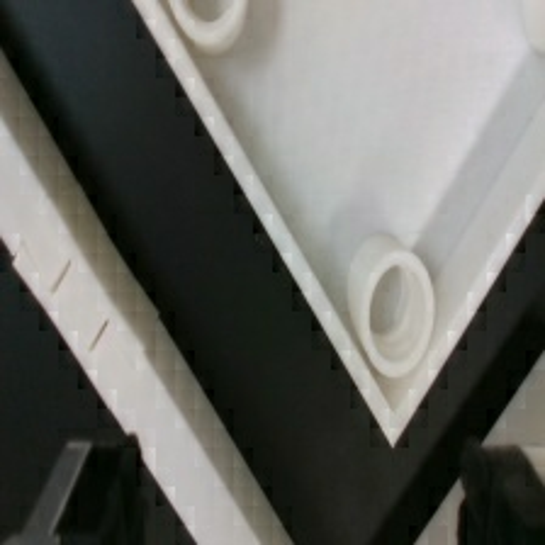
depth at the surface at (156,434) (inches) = 6.7
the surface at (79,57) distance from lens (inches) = 6.8
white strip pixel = (74,268)
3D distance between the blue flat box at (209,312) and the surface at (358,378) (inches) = not in view
